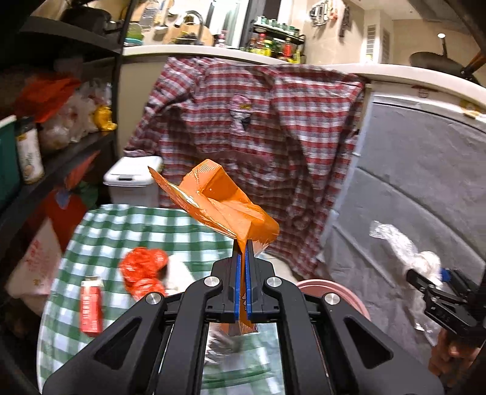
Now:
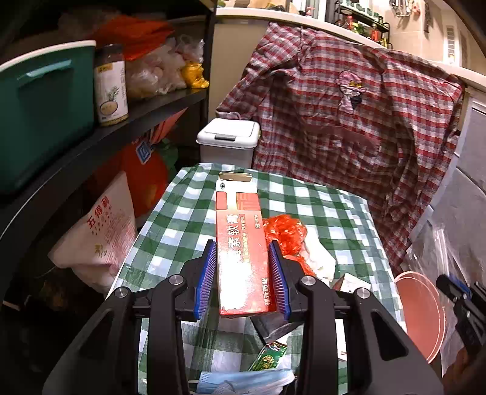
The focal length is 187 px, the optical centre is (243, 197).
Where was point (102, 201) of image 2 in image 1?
[34, 244]
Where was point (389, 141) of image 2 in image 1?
[282, 155]
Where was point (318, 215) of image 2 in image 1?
[194, 241]
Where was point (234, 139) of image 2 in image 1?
[132, 178]
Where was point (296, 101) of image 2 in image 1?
[191, 132]
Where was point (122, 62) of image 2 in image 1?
[34, 130]
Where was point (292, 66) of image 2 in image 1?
[186, 99]
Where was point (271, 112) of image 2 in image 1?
[170, 146]
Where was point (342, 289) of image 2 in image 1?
hidden
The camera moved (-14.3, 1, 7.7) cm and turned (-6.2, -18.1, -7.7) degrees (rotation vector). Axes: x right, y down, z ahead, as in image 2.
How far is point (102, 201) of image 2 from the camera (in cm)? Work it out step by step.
In image 1: (34, 244)
Lens distortion: too large to triangulate
Depth ≈ 29.3 cm
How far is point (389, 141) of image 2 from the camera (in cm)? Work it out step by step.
In image 1: (282, 155)
Lens distortion: too large to triangulate
Depth ≈ 46.4 cm
